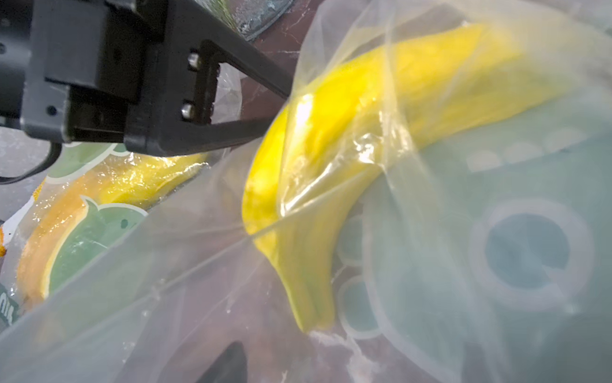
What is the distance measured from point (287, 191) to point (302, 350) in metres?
0.076

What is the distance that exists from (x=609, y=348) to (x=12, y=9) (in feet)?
0.800

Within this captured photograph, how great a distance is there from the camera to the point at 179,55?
14.3 cm

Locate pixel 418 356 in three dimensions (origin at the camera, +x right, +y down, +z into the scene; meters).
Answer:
(0.046, 0.062, 0.125)

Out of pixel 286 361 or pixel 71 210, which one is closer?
pixel 286 361

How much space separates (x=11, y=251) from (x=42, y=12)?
0.348 metres

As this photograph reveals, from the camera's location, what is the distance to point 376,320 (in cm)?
14.1

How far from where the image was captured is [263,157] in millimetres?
144

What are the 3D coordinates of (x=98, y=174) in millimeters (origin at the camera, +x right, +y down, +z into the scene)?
(-173, -15, 297)

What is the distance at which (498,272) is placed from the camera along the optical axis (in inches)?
4.47

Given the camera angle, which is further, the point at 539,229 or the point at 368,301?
the point at 368,301

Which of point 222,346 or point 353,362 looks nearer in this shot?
point 353,362

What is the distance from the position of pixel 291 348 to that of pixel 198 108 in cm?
11.7

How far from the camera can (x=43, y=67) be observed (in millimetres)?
118

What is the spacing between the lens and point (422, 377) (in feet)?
0.396

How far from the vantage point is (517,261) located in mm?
112

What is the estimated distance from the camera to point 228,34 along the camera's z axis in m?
0.149

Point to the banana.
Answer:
[351,124]
